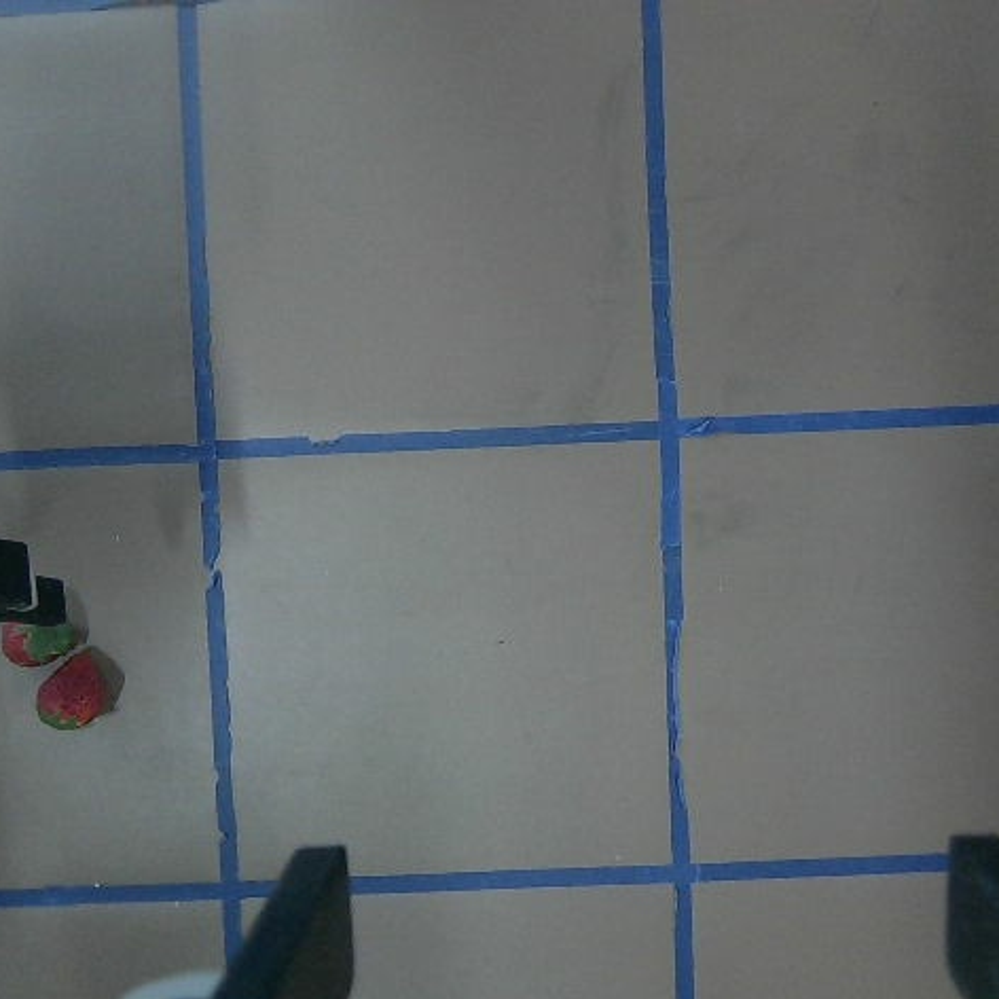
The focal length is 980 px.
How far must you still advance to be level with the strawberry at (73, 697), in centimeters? 33.3
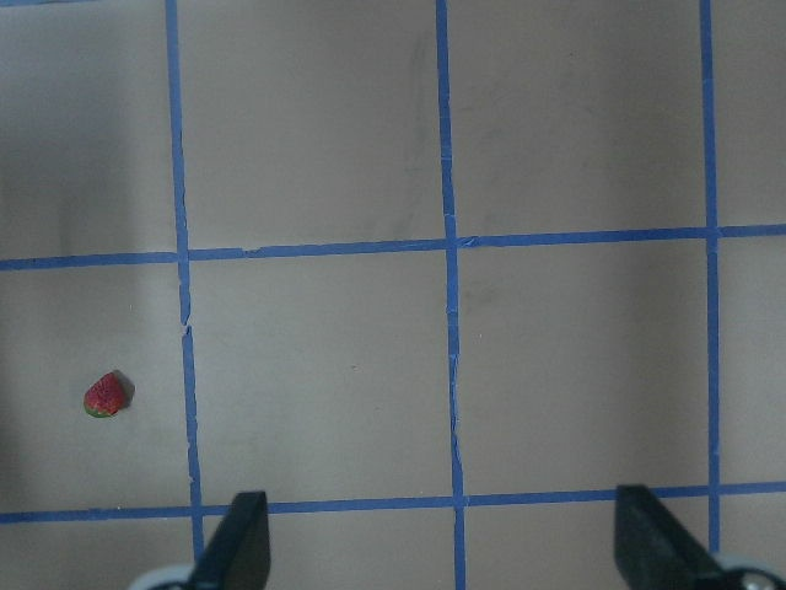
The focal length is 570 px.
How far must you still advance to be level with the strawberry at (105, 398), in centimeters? 33.3
